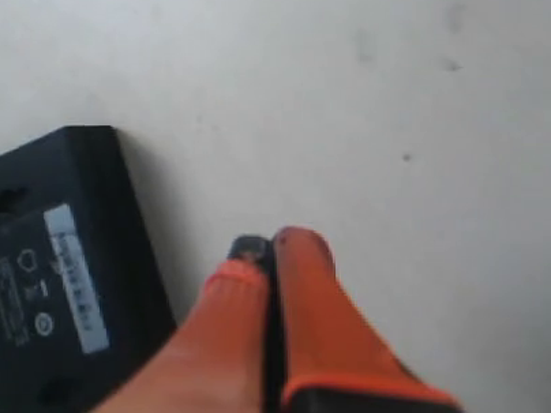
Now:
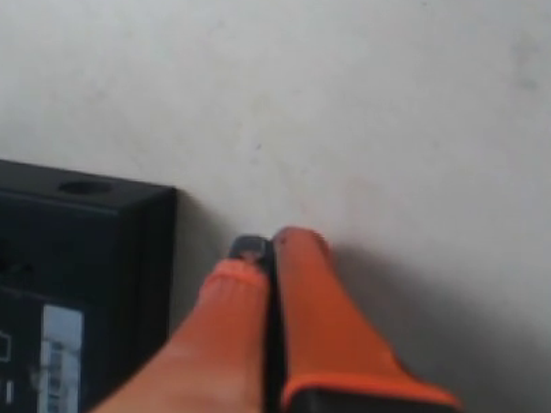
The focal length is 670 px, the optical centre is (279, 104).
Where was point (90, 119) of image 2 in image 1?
[86, 113]
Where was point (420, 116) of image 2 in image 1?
[300, 86]
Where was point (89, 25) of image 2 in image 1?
[83, 48]
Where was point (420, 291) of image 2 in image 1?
[308, 205]
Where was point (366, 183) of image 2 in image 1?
[269, 136]
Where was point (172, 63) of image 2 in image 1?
[139, 68]
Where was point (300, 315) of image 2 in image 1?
on the gripper
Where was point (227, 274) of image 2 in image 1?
on the gripper
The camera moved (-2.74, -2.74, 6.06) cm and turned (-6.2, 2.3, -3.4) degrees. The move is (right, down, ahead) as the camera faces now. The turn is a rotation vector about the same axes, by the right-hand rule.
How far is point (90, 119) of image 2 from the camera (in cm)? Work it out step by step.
Same point in image 1: (86, 113)
Lens distortion: small
Without the rotation = (86, 113) rotated by (6.2, -2.3, 3.4) degrees = (57, 27)
Disparity in y = 27 - 119 = -92 px
Pixels from centre = 27 - 104 = -77 px
Depth = (focal length × move down - pixels from centre × move ahead) / disparity = (670 × (-2.74) - (-77) × 6.06) / (-92) = (-1835.8 - (-466.62)) / (-92) = -1369.18 / (-92) = 14.9 cm
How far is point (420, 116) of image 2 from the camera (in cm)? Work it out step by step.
Same point in image 1: (300, 86)
Lens distortion: small
Without the rotation = (300, 86) rotated by (6.2, -2.3, 3.4) degrees = (276, 14)
Disparity in x = 276 - 420 = -144 px
Pixels from centre = 276 - 279 = -3 px
Depth = (focal length × move right - pixels from centre × move ahead) / disparity = (670 × (-2.74) - (-3) × 6.06) / (-144) = (-1835.8 - (-18.18)) / (-144) = -1817.62 / (-144) = 12.6 cm
